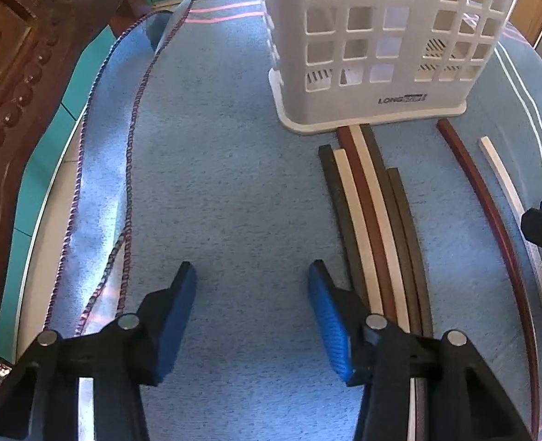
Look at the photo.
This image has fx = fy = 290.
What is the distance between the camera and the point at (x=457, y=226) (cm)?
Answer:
12.5 cm.
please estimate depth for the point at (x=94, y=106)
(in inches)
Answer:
6.0 in.
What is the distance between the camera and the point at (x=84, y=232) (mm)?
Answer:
131 mm.
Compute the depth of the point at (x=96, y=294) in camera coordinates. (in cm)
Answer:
11.5 cm.
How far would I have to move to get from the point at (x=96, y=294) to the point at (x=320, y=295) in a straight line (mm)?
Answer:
103 mm.
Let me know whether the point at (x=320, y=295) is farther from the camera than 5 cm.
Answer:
Yes.
